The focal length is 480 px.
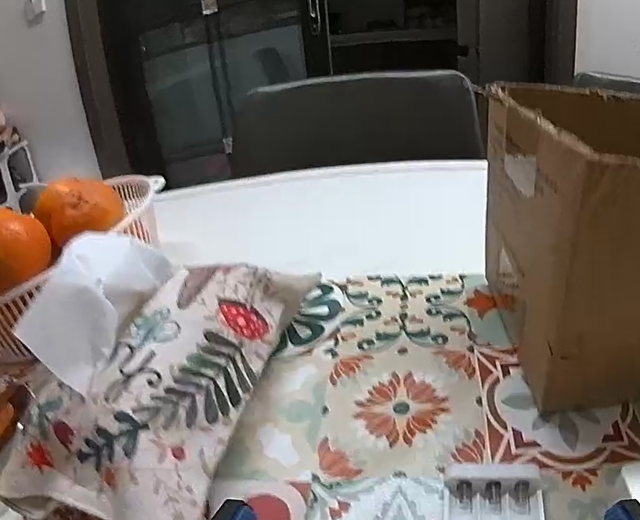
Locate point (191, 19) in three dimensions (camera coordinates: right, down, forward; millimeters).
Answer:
(-459, -810, 1432)

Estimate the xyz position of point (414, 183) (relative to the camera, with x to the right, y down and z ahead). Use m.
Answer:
(0.108, -0.092, 0.560)

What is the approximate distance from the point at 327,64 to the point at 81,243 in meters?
1.336

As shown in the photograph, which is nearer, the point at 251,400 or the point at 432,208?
the point at 251,400

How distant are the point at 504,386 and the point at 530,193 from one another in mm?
114

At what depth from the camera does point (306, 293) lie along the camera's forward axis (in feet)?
1.113

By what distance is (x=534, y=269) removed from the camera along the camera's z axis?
224 mm

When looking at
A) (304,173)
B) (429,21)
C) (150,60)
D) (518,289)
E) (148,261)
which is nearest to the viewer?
(518,289)

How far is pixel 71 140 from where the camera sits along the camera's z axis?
1.564 m

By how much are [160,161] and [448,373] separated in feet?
5.407

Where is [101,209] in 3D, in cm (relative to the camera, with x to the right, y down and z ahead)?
(-18.8, -5.2, 38.5)

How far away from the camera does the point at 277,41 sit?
4.724 ft

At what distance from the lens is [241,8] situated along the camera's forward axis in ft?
4.574

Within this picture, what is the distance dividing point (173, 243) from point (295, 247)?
0.160m

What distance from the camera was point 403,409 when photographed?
0.258 m

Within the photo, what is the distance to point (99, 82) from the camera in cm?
149.1

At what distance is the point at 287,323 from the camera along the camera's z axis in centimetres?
33.6

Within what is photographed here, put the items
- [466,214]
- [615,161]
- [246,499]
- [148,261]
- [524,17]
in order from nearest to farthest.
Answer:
[615,161], [246,499], [148,261], [466,214], [524,17]

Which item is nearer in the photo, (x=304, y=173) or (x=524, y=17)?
(x=304, y=173)

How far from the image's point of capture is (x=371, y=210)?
1.667 feet

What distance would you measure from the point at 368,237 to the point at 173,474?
29.9cm

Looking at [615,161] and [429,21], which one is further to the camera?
[429,21]

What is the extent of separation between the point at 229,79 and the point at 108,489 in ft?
5.004
